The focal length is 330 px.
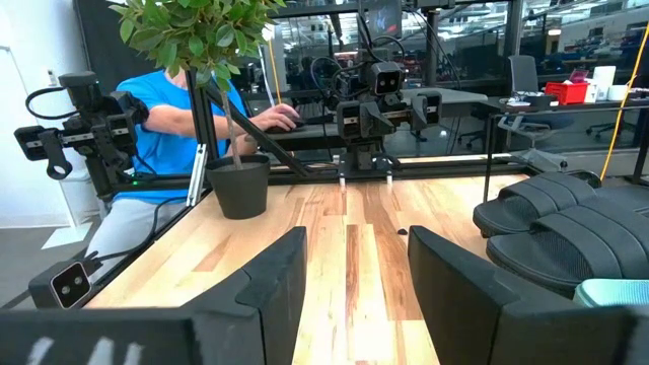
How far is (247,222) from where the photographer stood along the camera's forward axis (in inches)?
23.28

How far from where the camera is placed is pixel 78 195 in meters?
2.687

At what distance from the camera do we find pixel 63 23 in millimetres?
2397

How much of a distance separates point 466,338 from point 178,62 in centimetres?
54.6

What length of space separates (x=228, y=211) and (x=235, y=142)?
0.422 feet

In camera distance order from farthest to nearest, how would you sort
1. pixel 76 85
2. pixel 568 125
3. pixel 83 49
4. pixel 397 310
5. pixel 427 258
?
1. pixel 568 125
2. pixel 83 49
3. pixel 76 85
4. pixel 397 310
5. pixel 427 258

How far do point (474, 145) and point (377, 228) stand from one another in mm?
3375

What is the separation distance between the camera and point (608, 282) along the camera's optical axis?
0.874ft

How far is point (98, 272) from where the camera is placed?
0.452m

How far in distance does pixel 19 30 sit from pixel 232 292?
3092 millimetres

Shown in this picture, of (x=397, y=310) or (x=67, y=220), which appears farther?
(x=67, y=220)

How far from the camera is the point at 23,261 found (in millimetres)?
2195

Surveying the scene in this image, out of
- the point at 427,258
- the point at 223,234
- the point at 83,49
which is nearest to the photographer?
the point at 427,258

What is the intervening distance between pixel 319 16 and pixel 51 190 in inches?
112.25

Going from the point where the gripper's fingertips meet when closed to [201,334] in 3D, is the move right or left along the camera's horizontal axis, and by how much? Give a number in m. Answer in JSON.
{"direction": "left", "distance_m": 0.025}

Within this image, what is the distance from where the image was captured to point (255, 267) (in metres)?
0.073

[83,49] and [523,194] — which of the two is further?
[83,49]

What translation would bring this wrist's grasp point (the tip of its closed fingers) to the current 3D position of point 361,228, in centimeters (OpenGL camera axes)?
(3.8, -5.7, -43.4)

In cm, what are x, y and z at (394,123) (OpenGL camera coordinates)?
(10.8, 10.2, -56.3)

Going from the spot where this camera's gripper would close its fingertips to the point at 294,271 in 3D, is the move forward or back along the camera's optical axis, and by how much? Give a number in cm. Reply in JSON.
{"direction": "back", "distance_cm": 2.8}

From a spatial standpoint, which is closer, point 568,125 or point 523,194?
point 523,194

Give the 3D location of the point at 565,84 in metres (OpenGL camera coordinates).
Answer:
(1.604, 0.675, -2.234)

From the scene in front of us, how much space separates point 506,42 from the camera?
341.1 centimetres

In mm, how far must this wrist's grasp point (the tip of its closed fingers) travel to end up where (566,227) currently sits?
297

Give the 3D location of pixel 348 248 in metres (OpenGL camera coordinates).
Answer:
(0.024, -0.098, -0.485)

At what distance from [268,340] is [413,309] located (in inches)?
12.89

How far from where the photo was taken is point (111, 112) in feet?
2.297
